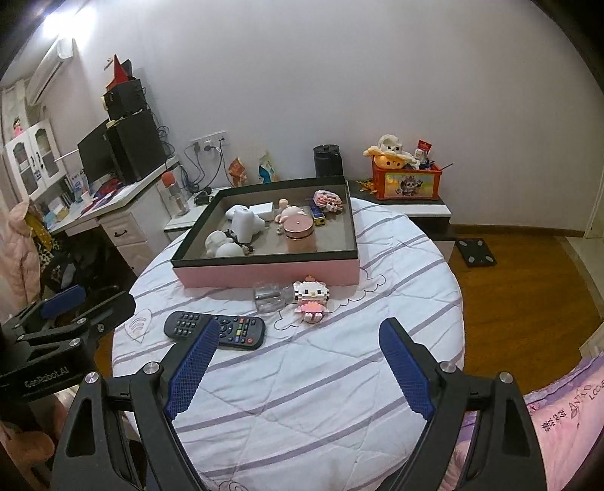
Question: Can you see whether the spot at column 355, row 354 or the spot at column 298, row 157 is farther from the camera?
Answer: The spot at column 298, row 157

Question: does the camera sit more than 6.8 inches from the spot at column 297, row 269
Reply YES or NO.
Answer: YES

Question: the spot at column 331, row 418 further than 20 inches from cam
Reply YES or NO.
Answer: NO

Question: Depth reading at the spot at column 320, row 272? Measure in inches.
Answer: ~11.8 inches

